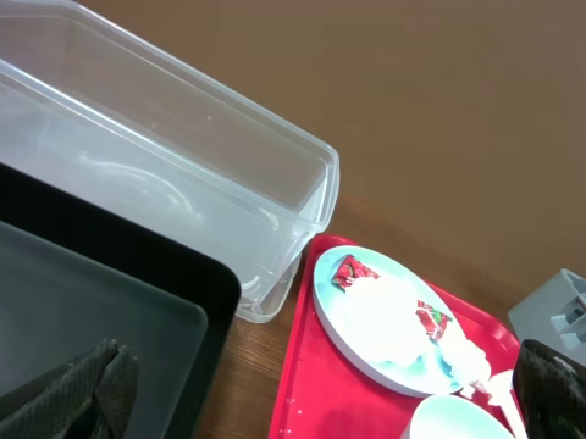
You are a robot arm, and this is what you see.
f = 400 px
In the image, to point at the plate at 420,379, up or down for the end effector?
down
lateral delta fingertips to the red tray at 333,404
right 0.7 cm
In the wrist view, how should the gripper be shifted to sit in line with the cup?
right 9.2 cm, down 18.8 cm
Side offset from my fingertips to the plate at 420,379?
right 8.4 cm
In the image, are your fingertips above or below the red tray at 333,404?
above
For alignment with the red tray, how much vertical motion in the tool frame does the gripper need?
down 18.3 cm
